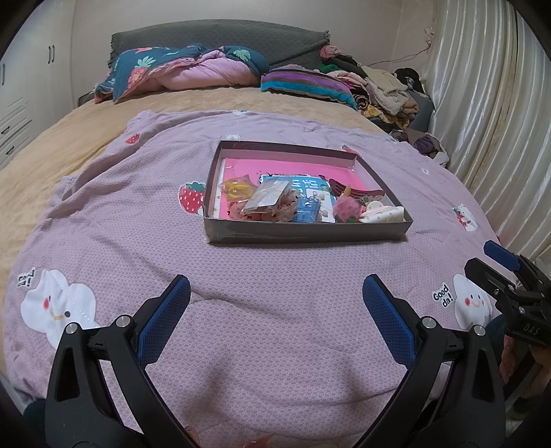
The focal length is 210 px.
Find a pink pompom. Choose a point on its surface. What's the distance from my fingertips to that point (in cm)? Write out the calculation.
Where the fingertips would meet: at (274, 275), depth ≈ 13.1 cm
Pink pompom: at (346, 208), depth ≈ 28.0 cm
Forward = object depth - fingertip depth = 28.0 - 13.1 = 14.9 cm
Right of the fingertips ≈ 9.8 cm
Down from the fingertips ≈ -5.0 cm
Distance = √(forward² + right² + down²) = √(14.9² + 9.8² + (-5.0)²) = 18.5 cm
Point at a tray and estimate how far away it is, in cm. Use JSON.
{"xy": [306, 234], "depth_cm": 25.5}
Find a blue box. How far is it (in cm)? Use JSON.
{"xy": [308, 210], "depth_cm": 26.8}
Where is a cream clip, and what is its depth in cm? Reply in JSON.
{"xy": [382, 215], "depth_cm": 27.7}
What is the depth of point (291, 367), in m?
0.155
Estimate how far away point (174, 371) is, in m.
0.136
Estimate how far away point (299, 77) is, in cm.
104.1
